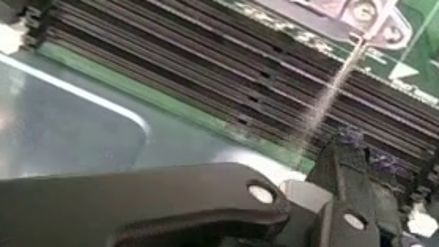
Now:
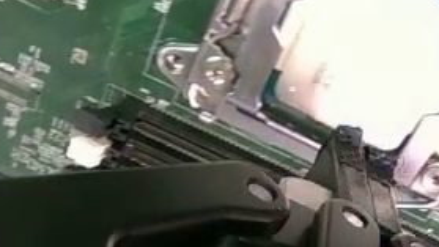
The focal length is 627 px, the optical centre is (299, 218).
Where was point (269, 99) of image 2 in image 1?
out of view
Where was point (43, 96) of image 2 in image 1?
out of view
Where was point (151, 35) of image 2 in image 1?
out of view
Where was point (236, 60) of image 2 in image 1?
out of view
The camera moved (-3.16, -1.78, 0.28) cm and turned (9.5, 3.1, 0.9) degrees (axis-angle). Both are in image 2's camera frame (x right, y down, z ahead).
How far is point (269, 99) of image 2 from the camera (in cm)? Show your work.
In image 1: out of view, so can't triangulate
Depth ≈ 17.5 cm
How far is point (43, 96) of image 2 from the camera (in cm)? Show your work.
In image 1: out of view, so can't triangulate
Depth ≈ 18.6 cm
